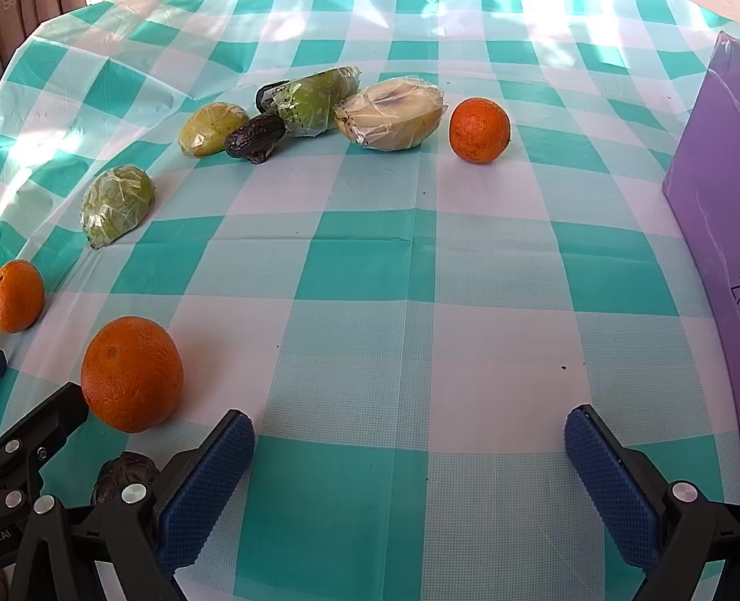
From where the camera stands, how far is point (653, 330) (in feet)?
0.40

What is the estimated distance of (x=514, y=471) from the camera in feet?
0.32

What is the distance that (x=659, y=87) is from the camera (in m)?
0.28

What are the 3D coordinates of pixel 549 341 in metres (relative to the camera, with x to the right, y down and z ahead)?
(0.065, 0.015, 0.125)

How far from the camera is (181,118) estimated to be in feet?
1.00

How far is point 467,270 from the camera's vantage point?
14.9cm

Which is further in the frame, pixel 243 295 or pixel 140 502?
pixel 243 295

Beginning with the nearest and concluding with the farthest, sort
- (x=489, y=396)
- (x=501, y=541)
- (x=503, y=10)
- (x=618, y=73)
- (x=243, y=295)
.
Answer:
(x=501, y=541) → (x=489, y=396) → (x=243, y=295) → (x=618, y=73) → (x=503, y=10)

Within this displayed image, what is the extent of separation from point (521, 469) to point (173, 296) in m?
0.16

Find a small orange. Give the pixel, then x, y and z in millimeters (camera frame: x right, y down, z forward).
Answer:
(479, 129), at (56, -91, 176)

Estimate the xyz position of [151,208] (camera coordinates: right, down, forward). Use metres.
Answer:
(-0.144, -0.060, 0.210)

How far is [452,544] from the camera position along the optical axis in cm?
8.8

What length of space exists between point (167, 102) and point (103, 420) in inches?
14.68

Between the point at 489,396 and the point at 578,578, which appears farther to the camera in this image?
the point at 489,396

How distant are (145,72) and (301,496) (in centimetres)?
42.7

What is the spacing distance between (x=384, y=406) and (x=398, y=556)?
0.158ft

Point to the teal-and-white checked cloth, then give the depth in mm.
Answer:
[408, 284], 147 mm

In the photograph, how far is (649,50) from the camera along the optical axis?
284 mm

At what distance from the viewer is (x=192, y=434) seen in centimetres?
11.6
